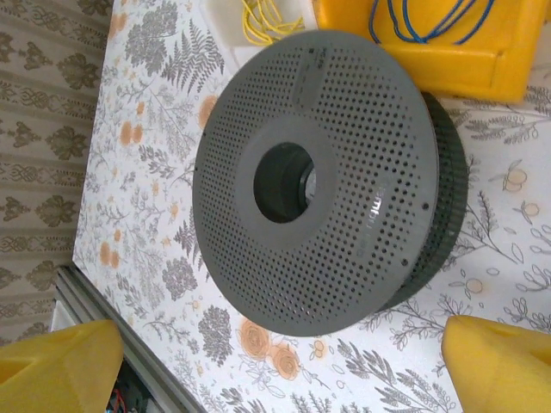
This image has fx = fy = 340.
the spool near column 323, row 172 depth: 205 mm
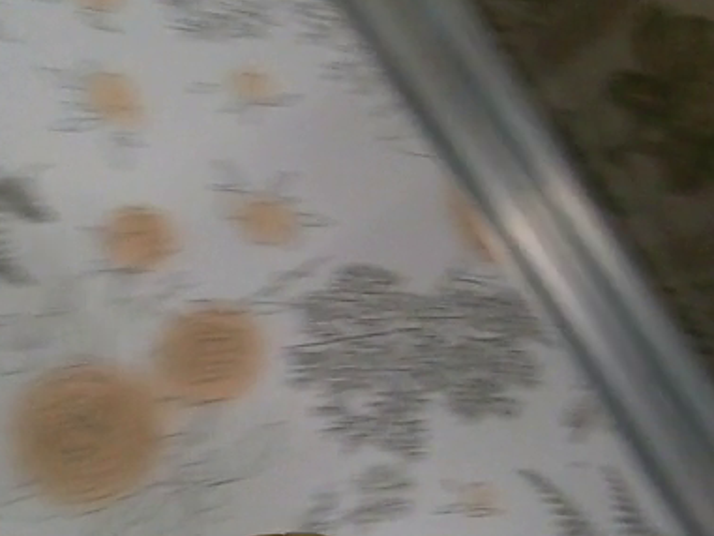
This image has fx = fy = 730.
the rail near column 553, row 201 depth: 243 mm
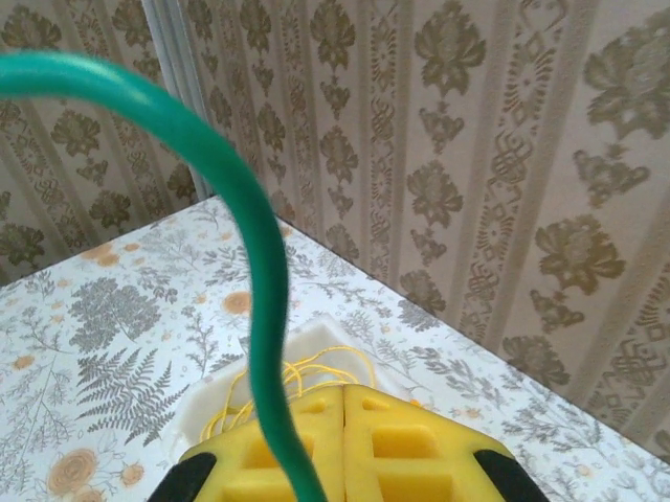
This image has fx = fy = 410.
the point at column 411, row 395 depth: 410 mm
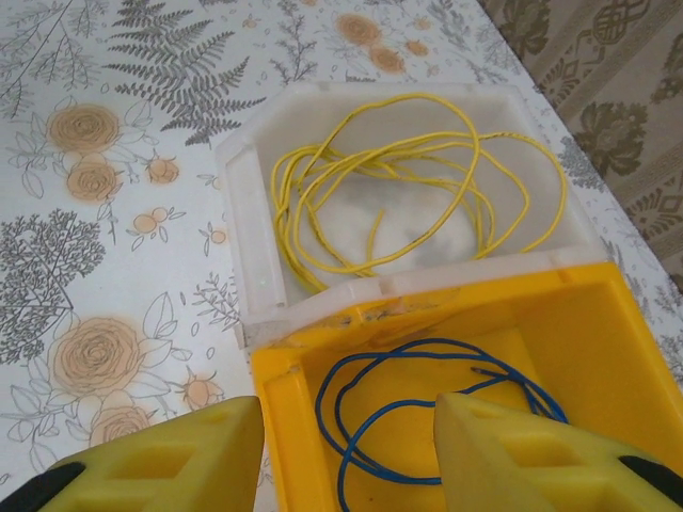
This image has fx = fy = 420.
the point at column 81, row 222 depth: 235 mm
